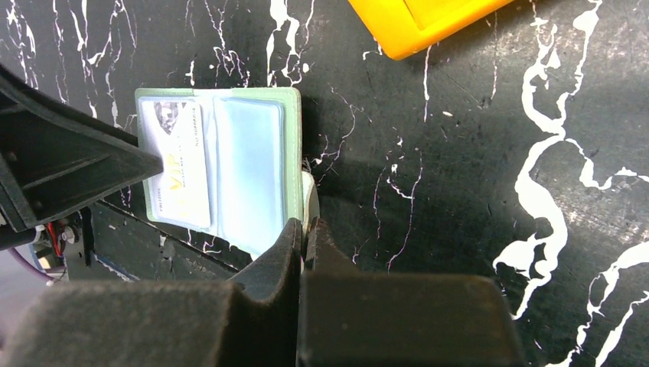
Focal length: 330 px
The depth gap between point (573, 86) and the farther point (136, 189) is 6.2in.
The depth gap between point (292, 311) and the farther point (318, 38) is 3.8in.
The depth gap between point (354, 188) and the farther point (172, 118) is 1.5in.
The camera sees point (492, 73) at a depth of 5.5in.
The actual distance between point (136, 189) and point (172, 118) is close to 4.0in.
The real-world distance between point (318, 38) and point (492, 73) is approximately 3.4in.
